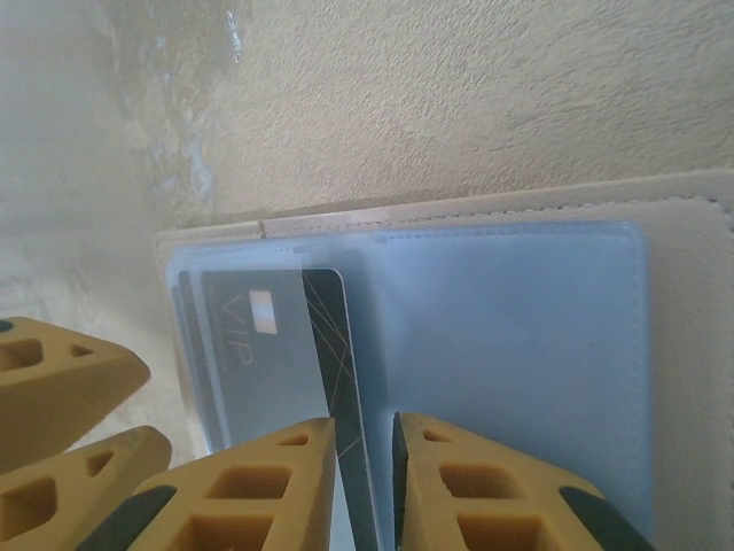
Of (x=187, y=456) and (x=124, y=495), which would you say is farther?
(x=187, y=456)

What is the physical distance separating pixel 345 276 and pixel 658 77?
67mm

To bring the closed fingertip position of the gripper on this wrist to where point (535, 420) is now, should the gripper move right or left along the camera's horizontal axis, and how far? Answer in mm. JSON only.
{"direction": "right", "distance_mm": 31}

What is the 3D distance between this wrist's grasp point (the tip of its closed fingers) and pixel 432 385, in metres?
0.017

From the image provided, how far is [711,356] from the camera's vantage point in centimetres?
6.4

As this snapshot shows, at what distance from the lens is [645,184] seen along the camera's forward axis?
0.065 meters

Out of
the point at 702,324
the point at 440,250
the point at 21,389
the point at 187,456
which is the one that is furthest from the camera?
the point at 187,456

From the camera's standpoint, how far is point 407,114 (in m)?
0.088

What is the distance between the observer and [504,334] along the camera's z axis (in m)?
0.083

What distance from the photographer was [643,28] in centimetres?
6.1

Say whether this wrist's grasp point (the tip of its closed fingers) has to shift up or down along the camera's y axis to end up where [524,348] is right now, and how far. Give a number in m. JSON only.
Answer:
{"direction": "up", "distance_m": 0.020}

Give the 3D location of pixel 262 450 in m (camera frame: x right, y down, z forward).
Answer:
(-0.017, 0.029, 0.074)

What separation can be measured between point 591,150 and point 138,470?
0.395 ft

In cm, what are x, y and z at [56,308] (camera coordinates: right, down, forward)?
(-19.1, 2.2, 27.8)

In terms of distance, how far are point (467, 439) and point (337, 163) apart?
6.4 centimetres

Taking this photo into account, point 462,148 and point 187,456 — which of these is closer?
point 462,148

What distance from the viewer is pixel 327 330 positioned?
0.110 metres

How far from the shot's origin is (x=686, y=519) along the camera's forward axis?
71 millimetres

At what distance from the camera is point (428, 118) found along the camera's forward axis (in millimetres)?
85

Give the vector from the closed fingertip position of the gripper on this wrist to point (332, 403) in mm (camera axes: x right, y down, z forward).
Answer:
(-9, -1, 21)

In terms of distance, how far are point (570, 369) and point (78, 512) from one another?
0.105 meters

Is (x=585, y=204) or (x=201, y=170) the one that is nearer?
(x=585, y=204)

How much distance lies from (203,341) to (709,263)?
0.450ft

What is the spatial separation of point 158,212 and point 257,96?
0.072 meters

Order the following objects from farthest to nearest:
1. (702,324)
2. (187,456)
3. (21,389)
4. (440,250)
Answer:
(187,456), (21,389), (440,250), (702,324)

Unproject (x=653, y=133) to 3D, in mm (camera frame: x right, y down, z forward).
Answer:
(41, -20, 63)

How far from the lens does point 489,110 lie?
3.05 inches
